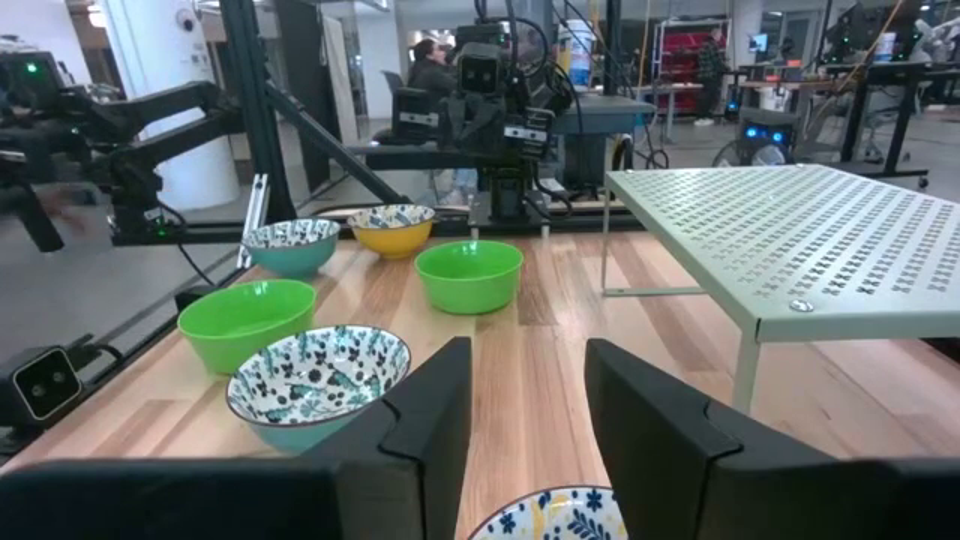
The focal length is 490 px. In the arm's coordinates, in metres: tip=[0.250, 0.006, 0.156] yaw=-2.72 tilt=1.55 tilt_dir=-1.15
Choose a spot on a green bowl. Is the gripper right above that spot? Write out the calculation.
Green bowl: pixel (465, 287)
Where the gripper would land: below the image
Error right in the image ~ -0.033 m
Error up in the image ~ 0.356 m
Image right, in the arm's axes = (cos(yaw), sin(yaw)) = (cos(-2.72), sin(-2.72)) = (-0.912, -0.409)
Image up, in the arm's axes = (-sin(yaw), cos(yaw)) = (0.409, -0.912)
Move = error right * image right + error up * image up = -0.033 * (-0.912, -0.409) + 0.356 * (0.409, -0.912) = (0.176, -0.311) m
Target = tip + move = (0.250, 0.006) + (0.176, -0.311) = (0.426, -0.305) m
Distance to move = sqrt(0.176**2 + (-0.311)**2) = 0.357 m
Lined up (within 0.02 m)? 0.357 >= 0.02, so no
